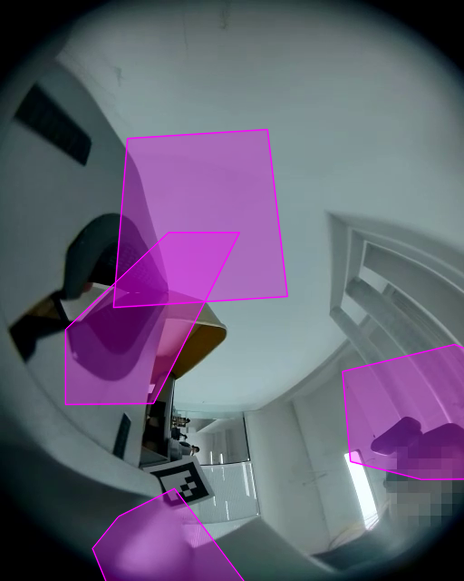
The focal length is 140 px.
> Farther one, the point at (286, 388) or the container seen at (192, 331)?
point at (286, 388)
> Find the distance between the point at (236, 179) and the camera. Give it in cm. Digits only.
46.2
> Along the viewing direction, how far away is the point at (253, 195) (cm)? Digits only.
50.1
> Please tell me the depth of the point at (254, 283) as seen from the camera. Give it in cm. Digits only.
71.6
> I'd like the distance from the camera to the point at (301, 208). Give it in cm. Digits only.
54.0
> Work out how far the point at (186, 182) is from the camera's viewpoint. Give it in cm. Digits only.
44.8
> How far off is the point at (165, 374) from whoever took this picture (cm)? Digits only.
20.4
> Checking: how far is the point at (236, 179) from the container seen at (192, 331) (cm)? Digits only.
57.9
